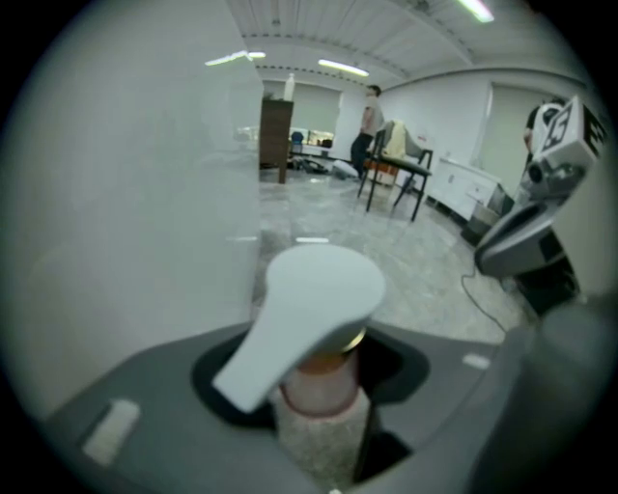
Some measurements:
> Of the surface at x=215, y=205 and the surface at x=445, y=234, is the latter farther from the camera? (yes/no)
yes
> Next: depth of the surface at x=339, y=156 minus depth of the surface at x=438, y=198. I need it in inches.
about 117.4 in
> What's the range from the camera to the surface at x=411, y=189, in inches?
about 89.9 in
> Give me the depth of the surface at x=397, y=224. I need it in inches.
about 38.7 in
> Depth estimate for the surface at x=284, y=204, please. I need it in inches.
about 37.7 in
